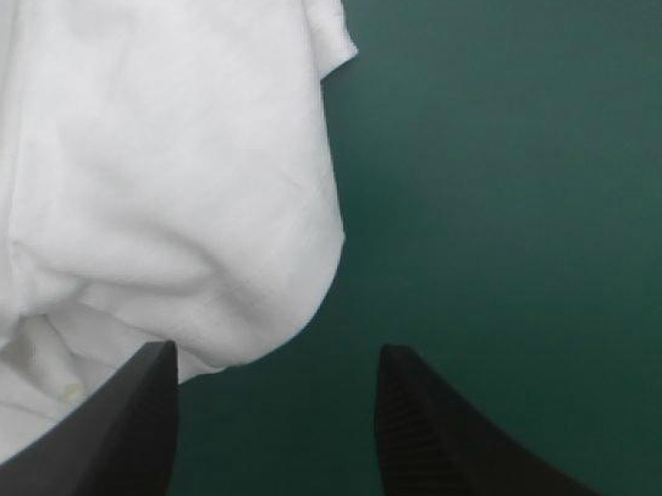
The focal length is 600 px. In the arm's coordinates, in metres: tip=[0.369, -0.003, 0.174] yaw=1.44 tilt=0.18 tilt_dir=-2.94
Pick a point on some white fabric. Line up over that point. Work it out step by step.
White fabric: at (106, 177)
Spot straight below the gripper: (285, 300)
Offset right in the image ≈ -0.055 m
Offset up in the image ≈ 0.034 m
Image right, in the arm's axes = (cos(yaw), sin(yaw)) = (cos(1.44), sin(1.44)) = (0.130, 0.991)
Image up, in the arm's axes = (-sin(yaw), cos(yaw)) = (-0.991, 0.130)
Move = offset right * image right + offset up * image up = -0.055 * (0.130, 0.991) + 0.034 * (-0.991, 0.130) = (-0.041, -0.050) m
New position = tip + move = (0.369, -0.003) + (-0.041, -0.050) = (0.328, -0.053) m
Length of the move = sqrt((-0.041)^2 + (-0.050)^2) = 0.065 m
Lined up to begin with (within 0.02 m)? 0.065 >= 0.02, so no
